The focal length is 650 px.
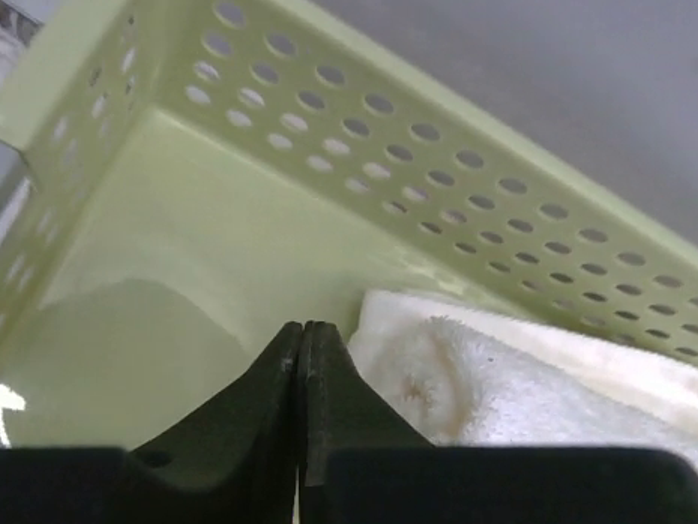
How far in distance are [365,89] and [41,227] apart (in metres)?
0.092

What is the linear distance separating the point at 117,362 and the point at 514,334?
0.438 feet

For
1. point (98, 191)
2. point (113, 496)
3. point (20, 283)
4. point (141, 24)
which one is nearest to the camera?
point (113, 496)

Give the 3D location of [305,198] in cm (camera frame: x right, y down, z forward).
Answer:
(-1.5, -2.2, 22.9)

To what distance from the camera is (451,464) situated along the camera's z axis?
0.111 feet

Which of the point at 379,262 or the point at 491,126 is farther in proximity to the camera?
the point at 379,262

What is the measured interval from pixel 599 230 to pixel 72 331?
15.8 centimetres

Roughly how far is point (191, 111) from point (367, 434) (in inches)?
6.11

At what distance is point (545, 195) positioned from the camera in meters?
0.178

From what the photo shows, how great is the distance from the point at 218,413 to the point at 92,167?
0.120 m

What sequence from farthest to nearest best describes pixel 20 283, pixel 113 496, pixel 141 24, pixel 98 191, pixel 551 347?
pixel 551 347, pixel 98 191, pixel 20 283, pixel 141 24, pixel 113 496

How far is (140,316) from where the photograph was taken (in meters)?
0.205

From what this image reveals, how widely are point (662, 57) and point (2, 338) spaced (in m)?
0.190

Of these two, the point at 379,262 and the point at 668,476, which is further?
the point at 379,262

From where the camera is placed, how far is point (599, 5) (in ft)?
0.460

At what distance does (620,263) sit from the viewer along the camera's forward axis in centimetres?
19.1

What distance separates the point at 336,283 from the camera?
0.229 m

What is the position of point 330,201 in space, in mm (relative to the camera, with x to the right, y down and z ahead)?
(-7, -21, 230)

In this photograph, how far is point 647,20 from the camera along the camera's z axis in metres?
0.138

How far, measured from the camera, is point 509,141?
0.168 m

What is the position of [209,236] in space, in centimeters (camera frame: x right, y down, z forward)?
(-4.7, -0.9, 21.6)

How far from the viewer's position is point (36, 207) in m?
0.155

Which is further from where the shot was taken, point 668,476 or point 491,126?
point 491,126
